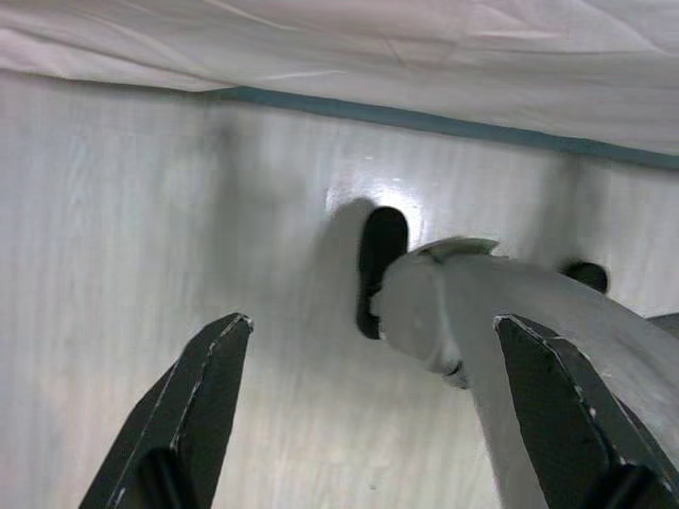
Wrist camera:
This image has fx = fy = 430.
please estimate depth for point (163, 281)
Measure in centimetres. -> 57.2
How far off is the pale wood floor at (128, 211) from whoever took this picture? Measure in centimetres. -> 55.4
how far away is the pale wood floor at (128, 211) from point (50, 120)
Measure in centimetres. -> 14.0
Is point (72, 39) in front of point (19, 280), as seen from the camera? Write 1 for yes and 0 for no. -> 1
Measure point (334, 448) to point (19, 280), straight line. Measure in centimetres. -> 48.2
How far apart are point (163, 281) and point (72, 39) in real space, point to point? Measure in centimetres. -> 30.6
